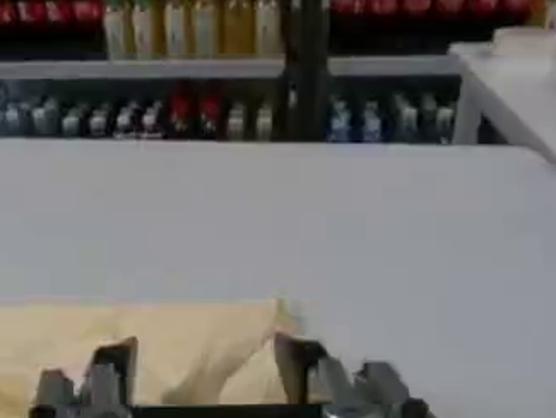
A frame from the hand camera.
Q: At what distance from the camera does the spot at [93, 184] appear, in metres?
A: The depth is 0.552m.
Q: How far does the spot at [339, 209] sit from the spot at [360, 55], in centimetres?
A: My estimate is 91.2cm.
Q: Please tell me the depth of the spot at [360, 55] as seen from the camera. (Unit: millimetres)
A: Approximately 1349mm.
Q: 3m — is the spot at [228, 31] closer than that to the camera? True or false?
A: true
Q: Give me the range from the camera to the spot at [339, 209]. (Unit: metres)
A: About 0.515m.
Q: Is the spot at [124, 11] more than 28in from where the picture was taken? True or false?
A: true
